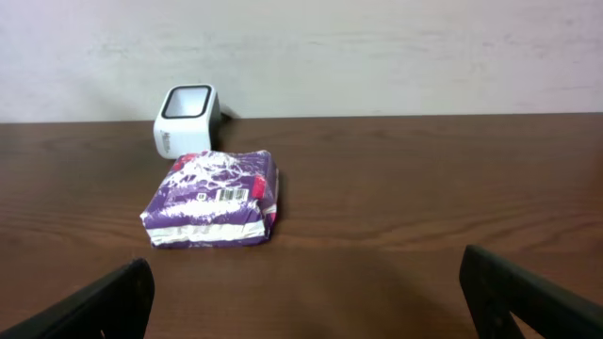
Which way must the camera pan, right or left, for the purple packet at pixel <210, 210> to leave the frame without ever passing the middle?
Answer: right
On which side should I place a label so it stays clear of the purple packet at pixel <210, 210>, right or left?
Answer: right
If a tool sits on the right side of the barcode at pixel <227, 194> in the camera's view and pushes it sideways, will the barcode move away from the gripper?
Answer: yes
